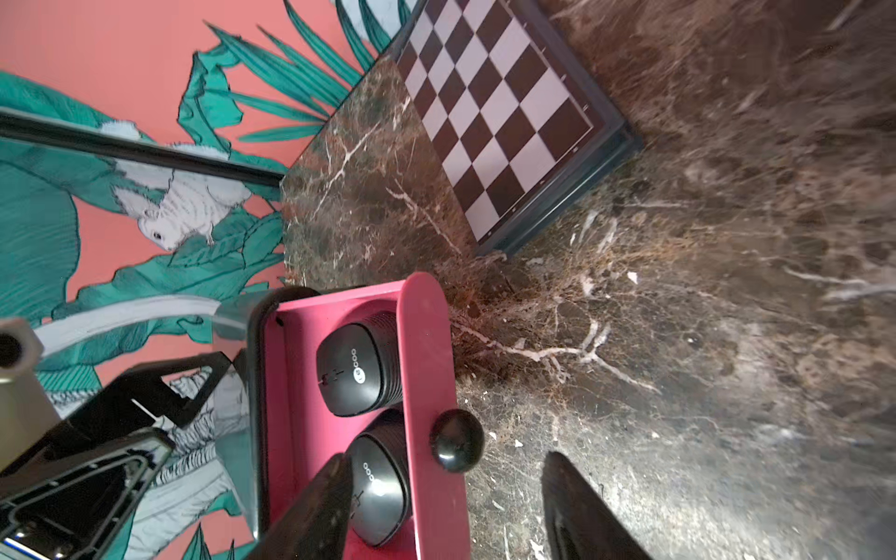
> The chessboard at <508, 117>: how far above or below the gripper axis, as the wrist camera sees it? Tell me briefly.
Go 89 mm up.
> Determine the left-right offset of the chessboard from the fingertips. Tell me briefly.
47 mm to the right, roughly.
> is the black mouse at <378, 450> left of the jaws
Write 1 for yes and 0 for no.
1
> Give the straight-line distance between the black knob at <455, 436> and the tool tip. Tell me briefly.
I'd put it at 72 mm.
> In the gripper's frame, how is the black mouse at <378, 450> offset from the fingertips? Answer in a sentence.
Move 41 mm to the left, 78 mm down and 66 mm forward.
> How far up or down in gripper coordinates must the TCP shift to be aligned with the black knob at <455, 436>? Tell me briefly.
Move 50 mm down.
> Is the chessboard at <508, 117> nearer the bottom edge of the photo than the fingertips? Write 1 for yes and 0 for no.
0.
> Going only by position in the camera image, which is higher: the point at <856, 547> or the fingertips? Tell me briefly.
In the camera image, the fingertips appear higher than the point at <856, 547>.
